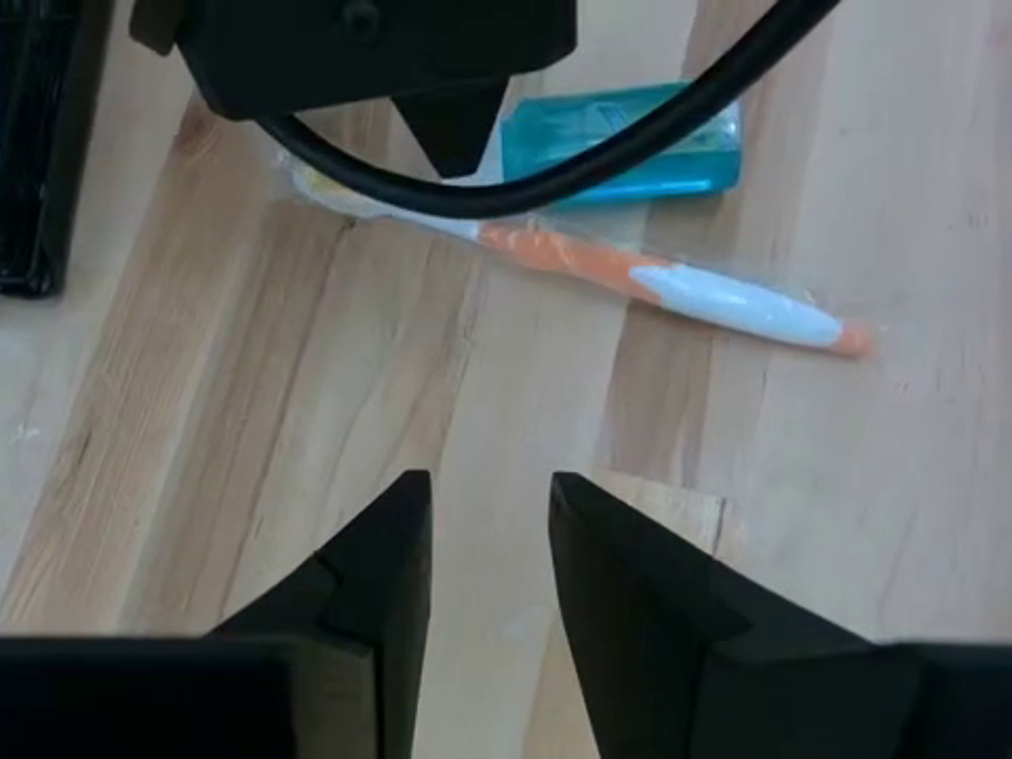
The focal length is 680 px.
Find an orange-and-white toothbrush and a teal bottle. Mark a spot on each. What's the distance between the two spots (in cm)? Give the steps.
Orange-and-white toothbrush: pixel (713, 298), depth ~ 19.9 cm
Teal bottle: pixel (555, 127), depth ~ 21.2 cm
Difference in the image plane ~ 7.0 cm
Depth difference = 21.2 - 19.9 = 1.3 cm
Straight-line distance = sqrt(difference in the image plane**2 + depth difference**2) = sqrt(7.0**2 + 1.3**2) = 7.1 cm
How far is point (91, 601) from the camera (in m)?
0.221
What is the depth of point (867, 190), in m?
0.207
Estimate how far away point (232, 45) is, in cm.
9.0
